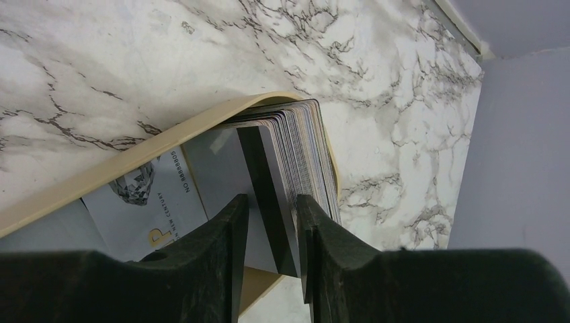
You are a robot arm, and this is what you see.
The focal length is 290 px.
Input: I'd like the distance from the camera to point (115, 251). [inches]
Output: About 5.7 in.
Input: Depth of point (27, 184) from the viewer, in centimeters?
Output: It's roughly 12.8 cm from the lens.
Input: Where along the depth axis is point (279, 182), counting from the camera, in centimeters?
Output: Roughly 13.3 cm from the viewpoint.
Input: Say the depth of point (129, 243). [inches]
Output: Roughly 5.9 in from the viewpoint.
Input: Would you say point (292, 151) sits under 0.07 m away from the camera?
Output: No
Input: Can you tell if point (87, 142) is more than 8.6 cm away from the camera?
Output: Yes
